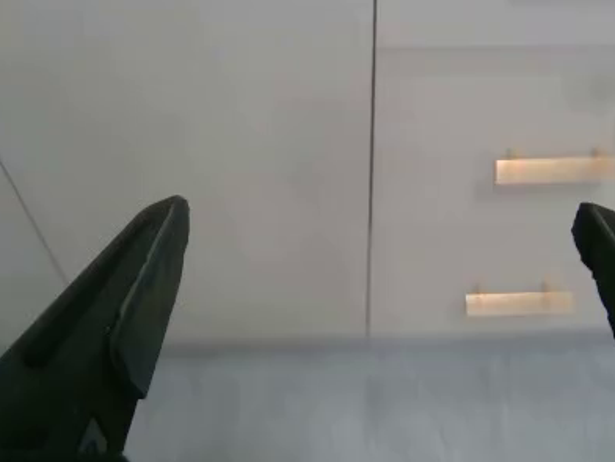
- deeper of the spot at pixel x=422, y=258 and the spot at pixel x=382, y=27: the spot at pixel x=422, y=258
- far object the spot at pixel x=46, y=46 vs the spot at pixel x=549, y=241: the spot at pixel x=549, y=241
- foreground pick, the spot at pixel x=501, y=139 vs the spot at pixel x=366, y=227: the spot at pixel x=501, y=139
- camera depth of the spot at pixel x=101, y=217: 68 cm
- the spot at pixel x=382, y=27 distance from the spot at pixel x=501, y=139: 19 cm
